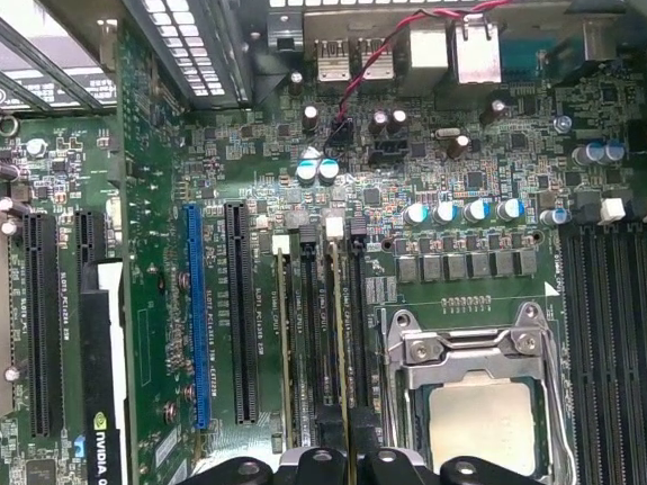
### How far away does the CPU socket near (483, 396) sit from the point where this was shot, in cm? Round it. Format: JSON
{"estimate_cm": 18}

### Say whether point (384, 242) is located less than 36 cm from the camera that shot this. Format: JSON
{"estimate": true}

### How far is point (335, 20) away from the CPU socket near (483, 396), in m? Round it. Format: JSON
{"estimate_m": 0.16}

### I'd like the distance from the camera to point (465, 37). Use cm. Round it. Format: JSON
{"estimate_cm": 17}

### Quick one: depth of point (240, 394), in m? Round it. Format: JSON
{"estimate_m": 0.18}

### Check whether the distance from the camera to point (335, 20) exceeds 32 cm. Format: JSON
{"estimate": false}

